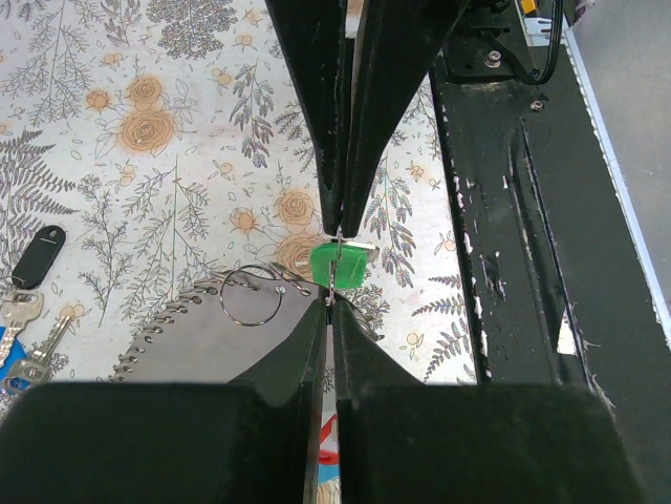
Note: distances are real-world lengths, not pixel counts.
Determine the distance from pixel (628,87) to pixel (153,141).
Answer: About 15.4 in
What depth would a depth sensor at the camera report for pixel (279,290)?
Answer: About 5.9 in
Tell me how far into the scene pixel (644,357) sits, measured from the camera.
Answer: About 10.1 in
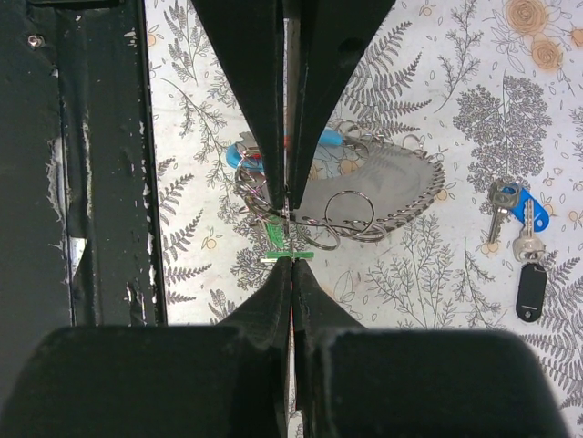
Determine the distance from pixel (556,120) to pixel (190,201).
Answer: About 12.6 in
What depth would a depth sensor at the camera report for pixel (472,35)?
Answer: About 12.2 in
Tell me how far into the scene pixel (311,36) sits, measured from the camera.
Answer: About 3.6 in
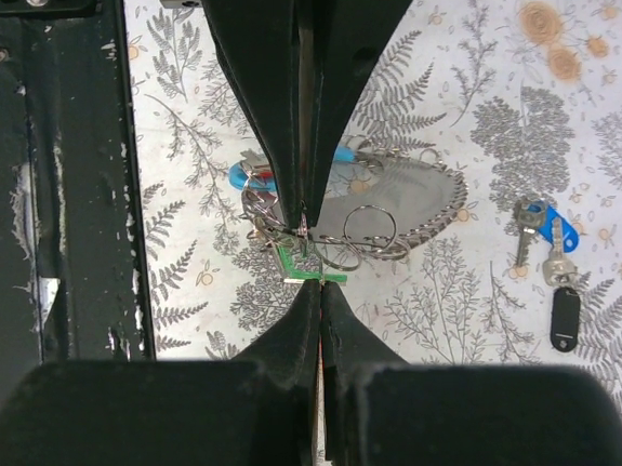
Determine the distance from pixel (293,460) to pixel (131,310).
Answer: About 9.8 in
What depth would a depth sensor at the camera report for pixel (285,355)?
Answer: About 3.3 in
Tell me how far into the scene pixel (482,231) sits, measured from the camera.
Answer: About 12.4 in
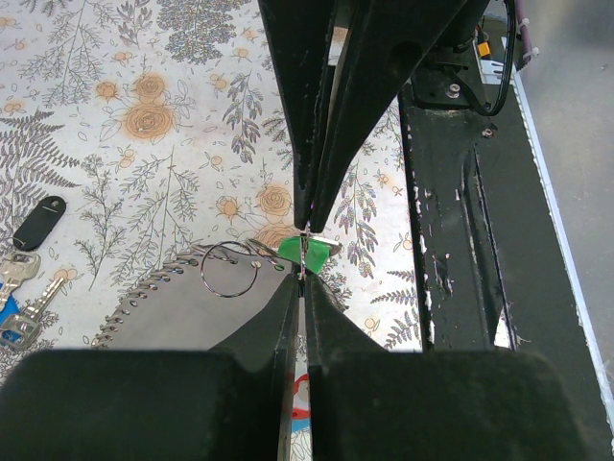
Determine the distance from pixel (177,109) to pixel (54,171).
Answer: About 4.6 in
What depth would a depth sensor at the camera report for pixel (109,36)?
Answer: About 14.7 in
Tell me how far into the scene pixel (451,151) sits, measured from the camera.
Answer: About 13.5 in
